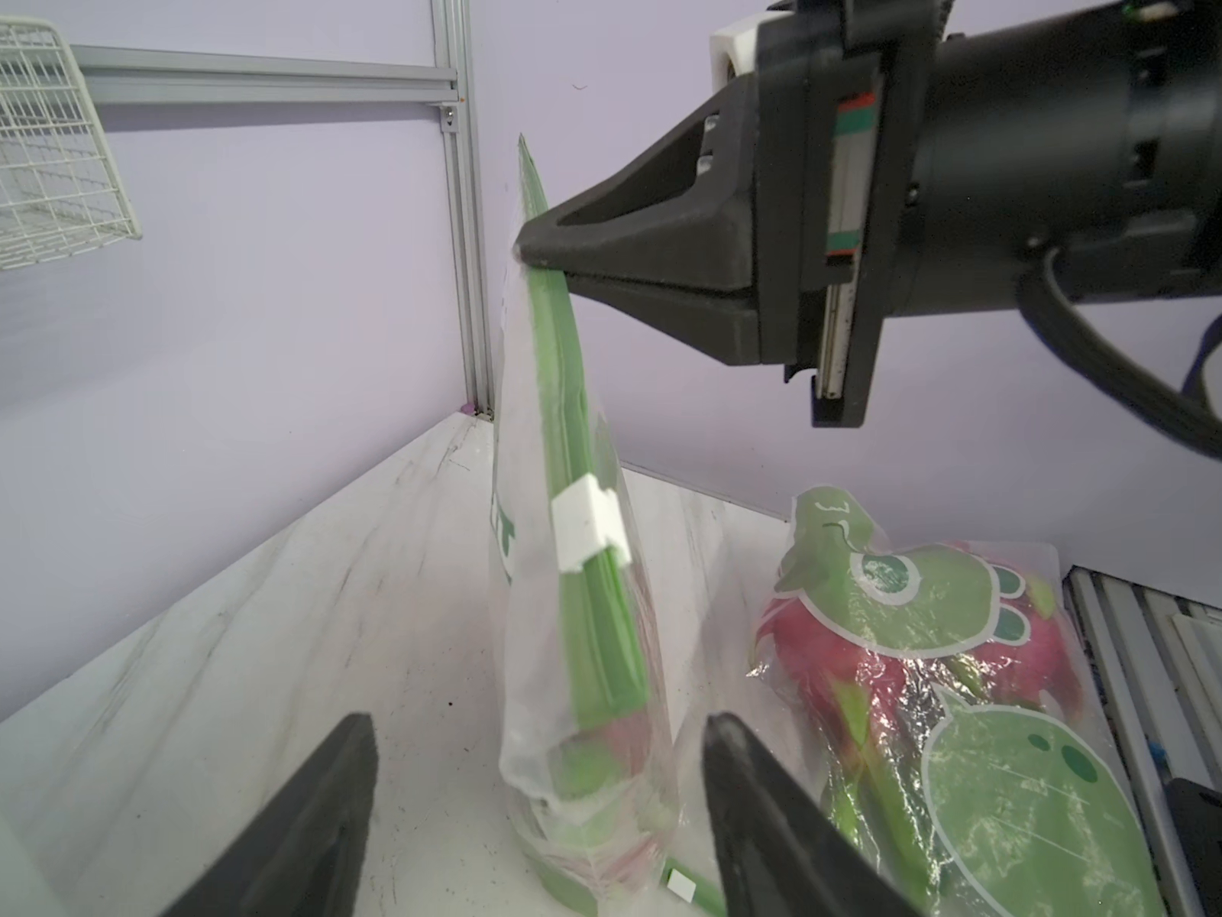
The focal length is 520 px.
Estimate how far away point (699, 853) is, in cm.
32.0
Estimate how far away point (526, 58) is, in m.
0.563
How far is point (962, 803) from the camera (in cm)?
28.4
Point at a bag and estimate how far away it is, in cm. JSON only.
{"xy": [918, 647], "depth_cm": 32.9}
